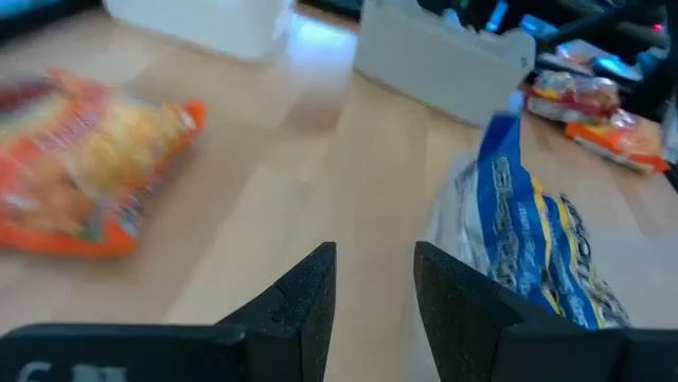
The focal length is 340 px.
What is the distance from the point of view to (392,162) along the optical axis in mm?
321

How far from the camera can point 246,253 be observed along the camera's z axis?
22.3 centimetres

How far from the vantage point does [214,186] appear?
0.829ft

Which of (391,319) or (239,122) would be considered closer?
(391,319)

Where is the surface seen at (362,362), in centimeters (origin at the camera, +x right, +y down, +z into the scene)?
(1.2, 9.6, 19.5)

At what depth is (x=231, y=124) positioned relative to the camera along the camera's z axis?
30.3cm

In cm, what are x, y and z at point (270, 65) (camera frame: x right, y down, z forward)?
(-8.0, -14.5, 38.6)

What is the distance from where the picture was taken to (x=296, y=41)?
439 millimetres

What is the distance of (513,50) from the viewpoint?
43.2cm

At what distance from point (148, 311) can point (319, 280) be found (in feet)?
0.51

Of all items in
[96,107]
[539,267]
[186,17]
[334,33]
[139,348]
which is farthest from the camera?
[334,33]

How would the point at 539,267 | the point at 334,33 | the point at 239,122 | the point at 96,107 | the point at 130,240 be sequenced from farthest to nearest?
1. the point at 334,33
2. the point at 239,122
3. the point at 96,107
4. the point at 130,240
5. the point at 539,267

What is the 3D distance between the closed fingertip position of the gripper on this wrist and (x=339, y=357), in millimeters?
112

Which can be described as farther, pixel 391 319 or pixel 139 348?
pixel 391 319

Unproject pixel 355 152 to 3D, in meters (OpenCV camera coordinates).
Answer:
(0.012, -0.039, 0.319)

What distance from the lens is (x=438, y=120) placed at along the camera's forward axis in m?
0.39

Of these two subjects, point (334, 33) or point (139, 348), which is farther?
point (334, 33)

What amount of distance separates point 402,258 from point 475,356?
0.609 feet

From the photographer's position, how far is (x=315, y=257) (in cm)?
9.3

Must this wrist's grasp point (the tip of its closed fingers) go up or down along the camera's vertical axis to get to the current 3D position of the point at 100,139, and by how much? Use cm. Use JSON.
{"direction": "up", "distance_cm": 5.1}

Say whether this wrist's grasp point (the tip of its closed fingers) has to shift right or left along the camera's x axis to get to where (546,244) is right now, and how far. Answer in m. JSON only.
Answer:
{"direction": "right", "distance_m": 0.080}

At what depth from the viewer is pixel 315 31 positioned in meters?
0.47

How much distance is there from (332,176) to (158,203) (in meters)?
0.13

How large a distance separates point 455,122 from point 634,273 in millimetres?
222

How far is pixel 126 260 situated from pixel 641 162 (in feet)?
1.77

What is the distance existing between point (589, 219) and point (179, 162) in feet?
1.25

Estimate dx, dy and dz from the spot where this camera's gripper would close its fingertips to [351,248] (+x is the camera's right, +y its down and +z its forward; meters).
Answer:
(-0.004, 0.020, 0.136)
